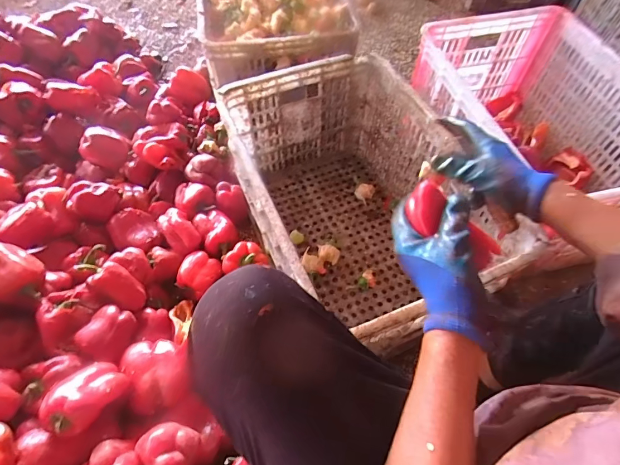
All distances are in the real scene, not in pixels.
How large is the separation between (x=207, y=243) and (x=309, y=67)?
408 millimetres

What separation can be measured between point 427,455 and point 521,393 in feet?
0.551

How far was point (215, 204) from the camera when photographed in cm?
81.5

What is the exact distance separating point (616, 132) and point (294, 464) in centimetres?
89.1

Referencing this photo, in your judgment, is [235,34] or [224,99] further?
[235,34]

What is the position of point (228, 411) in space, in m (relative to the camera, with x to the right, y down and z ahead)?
(-0.068, 0.148, 0.305)

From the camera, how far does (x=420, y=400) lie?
301mm

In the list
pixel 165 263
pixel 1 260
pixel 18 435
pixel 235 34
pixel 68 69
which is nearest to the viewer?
pixel 18 435

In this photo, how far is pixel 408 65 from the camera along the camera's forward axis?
1210 mm

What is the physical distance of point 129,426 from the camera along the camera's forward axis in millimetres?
576

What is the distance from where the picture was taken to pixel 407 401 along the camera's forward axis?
0.310m

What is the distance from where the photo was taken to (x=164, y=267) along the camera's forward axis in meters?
0.726

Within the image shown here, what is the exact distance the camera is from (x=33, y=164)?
84.2cm

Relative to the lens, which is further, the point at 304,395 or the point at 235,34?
the point at 235,34

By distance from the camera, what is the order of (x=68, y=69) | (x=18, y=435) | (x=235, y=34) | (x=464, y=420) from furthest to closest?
(x=68, y=69) → (x=235, y=34) → (x=18, y=435) → (x=464, y=420)

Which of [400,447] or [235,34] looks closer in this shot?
[400,447]

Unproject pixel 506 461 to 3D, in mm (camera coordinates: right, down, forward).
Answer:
(140, 163, 262)

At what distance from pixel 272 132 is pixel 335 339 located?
606mm

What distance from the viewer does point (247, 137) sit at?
2.647 ft

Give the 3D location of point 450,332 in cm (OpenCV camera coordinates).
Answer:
(11.7, 8.3, 30.8)

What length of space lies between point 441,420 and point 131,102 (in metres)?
1.069

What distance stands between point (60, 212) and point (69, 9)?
0.738 meters

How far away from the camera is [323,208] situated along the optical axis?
871 millimetres
